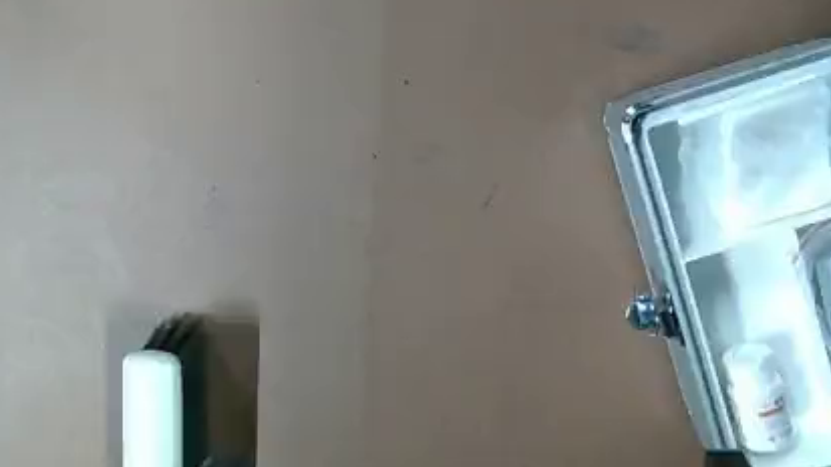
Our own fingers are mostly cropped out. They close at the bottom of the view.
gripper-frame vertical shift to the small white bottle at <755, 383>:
0.10 m down
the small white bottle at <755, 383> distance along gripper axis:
0.30 m
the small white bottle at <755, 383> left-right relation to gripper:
Right
